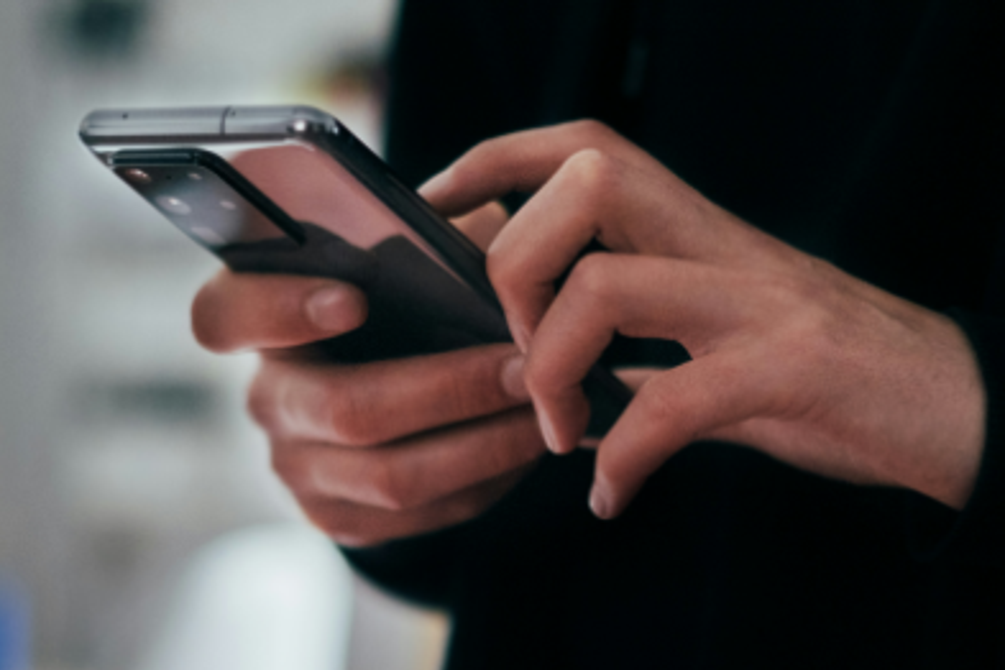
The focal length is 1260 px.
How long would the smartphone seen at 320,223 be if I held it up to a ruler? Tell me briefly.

Around 14.5 cm long.

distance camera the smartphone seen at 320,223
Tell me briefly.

It's about 31.0 cm away.

